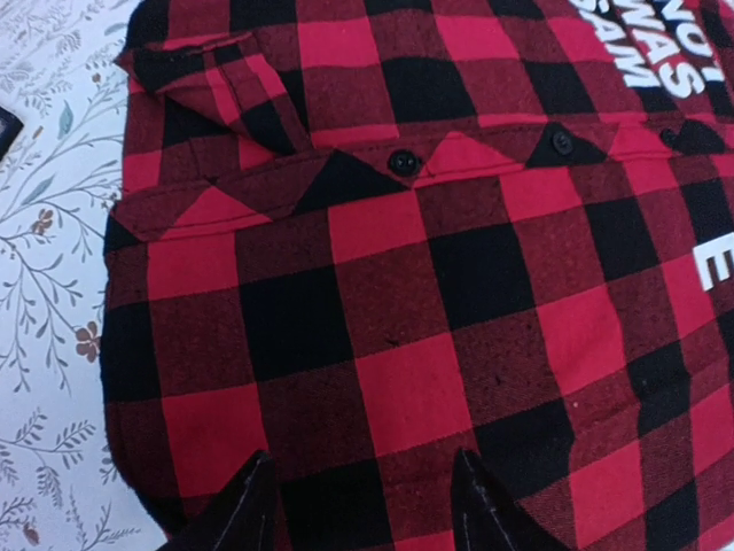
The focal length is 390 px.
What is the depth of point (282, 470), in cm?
13.2
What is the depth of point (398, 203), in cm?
16.1
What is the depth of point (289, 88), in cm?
17.4
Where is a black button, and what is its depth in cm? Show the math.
Location: (404, 163)
Edge pixels: (389, 163), (420, 163)
Span in pixels = 420 - 389 = 31 px
Real span: about 1.4 cm
Depth = focal length * real span / span in pixels = 390 * 1.4 / 31 = 17.6 cm
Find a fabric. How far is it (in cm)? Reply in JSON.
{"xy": [416, 230], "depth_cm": 15.8}
